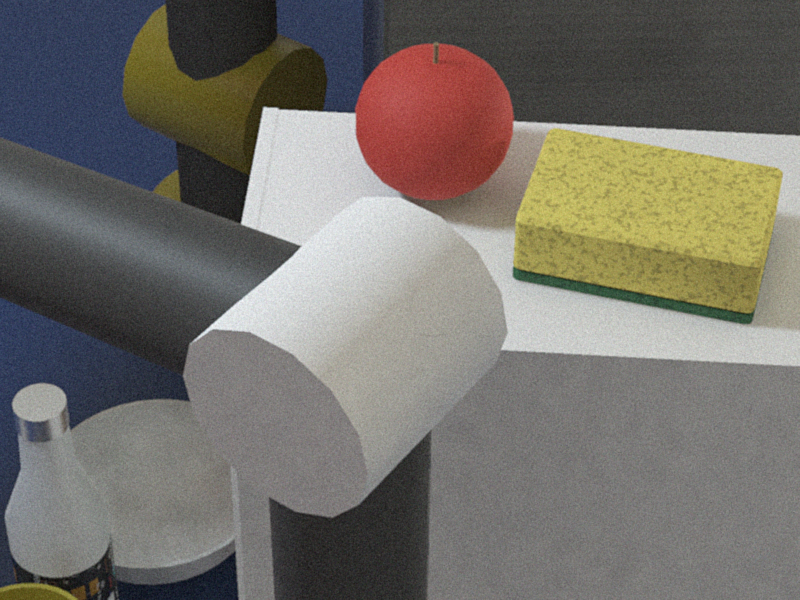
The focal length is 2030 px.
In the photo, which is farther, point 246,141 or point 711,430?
point 246,141

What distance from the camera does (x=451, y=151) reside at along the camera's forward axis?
919mm

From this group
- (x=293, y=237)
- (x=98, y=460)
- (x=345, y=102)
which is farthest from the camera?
(x=345, y=102)

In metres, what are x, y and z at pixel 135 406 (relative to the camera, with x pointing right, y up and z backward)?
(-0.181, -0.073, -1.394)

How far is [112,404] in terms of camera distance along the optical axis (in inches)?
57.68

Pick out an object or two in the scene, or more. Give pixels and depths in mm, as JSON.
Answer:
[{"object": "bowl", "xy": [159, 489], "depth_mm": 1399}]

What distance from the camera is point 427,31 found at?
3.939ft

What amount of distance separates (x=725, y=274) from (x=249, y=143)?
62.6 centimetres

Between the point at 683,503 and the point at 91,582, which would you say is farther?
the point at 91,582

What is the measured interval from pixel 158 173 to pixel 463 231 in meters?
0.753

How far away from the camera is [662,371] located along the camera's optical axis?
0.890m

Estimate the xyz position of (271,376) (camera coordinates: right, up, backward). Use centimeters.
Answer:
(-3.5, -2.1, -55.5)

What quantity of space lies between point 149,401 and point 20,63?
49.1 cm

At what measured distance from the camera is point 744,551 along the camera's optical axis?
0.966m

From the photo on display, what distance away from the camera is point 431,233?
582 mm

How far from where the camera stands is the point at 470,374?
588mm

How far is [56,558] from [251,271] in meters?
0.642

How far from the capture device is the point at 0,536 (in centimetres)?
137.2
